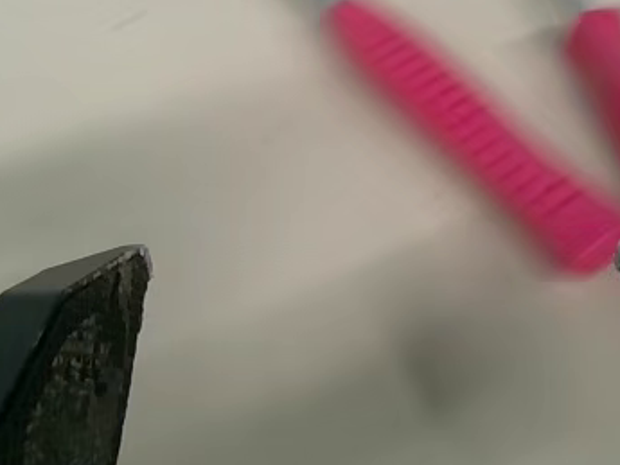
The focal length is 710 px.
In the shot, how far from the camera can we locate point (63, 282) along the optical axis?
0.254 feet

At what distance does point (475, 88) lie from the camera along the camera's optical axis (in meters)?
0.173

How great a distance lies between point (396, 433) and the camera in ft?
0.429

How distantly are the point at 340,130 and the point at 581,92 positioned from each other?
7.0 centimetres

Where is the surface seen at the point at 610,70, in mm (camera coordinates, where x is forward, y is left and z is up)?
(179, -78, 42)

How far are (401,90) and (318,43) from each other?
28 millimetres

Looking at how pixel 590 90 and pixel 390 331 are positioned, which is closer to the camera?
pixel 390 331

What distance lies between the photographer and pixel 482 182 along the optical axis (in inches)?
6.37

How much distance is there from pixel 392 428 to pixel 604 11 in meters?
0.130

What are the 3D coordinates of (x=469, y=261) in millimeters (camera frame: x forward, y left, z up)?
(152, -34, -6)

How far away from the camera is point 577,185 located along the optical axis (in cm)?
15.8

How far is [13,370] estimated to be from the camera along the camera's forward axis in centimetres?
6.4

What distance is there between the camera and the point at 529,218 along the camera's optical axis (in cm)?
15.5

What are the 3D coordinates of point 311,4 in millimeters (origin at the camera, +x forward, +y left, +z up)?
(193, -1, 63)

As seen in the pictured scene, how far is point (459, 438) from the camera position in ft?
0.426

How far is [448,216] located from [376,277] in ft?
0.075

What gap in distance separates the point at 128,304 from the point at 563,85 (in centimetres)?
13.5

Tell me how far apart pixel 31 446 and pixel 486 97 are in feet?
0.451

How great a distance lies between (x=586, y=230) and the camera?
0.498 feet
